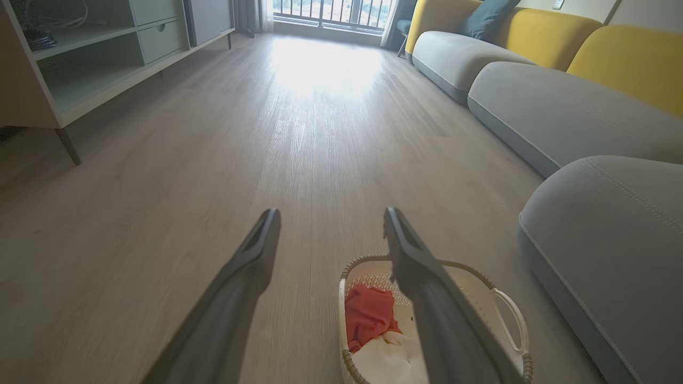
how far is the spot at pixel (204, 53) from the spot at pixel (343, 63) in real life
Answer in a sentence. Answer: The distance is about 117.0 cm.
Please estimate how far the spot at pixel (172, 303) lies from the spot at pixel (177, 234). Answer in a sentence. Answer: It comes to 19.5 cm.
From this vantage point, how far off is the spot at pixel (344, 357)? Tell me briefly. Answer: About 36.1 cm.
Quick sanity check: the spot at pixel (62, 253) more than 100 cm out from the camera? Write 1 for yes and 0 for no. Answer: 0
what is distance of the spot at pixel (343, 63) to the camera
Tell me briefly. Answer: Roughly 237.9 cm.
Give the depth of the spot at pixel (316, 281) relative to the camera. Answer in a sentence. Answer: I'd say 62.2 cm.
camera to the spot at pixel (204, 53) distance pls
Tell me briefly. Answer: Roughly 209.4 cm from the viewpoint.
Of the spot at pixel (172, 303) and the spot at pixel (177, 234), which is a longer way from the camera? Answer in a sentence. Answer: The spot at pixel (177, 234) is more distant.
